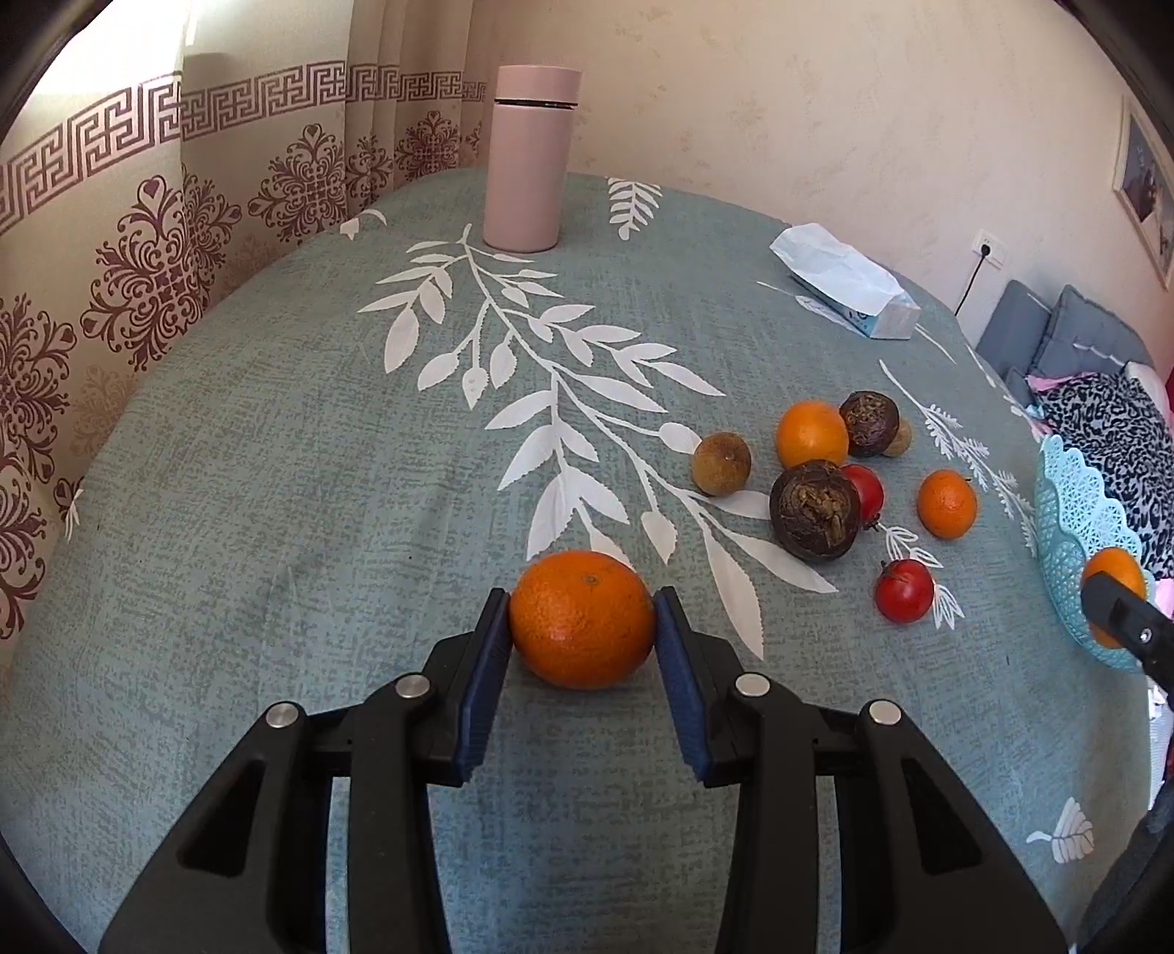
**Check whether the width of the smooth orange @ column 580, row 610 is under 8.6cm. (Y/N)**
Y

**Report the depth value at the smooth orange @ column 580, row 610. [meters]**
0.10m, roughly.

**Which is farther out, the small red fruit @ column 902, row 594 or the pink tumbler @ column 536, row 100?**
The pink tumbler.

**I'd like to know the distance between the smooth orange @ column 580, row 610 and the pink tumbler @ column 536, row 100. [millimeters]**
About 333mm.

